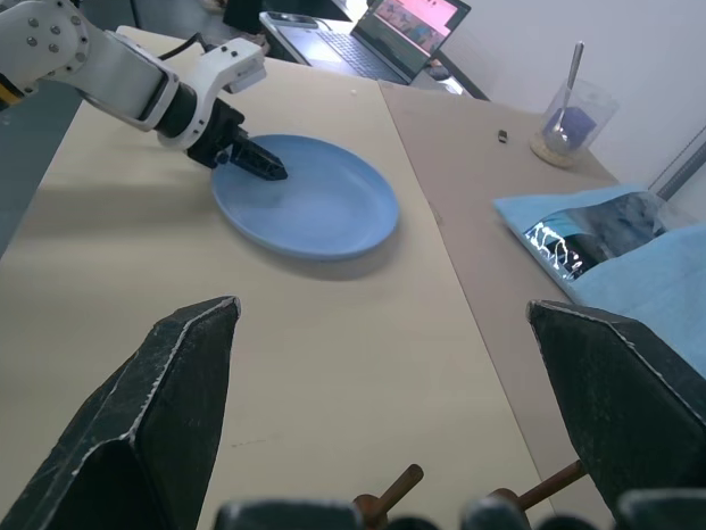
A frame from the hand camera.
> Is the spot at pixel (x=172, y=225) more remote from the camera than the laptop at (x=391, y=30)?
No
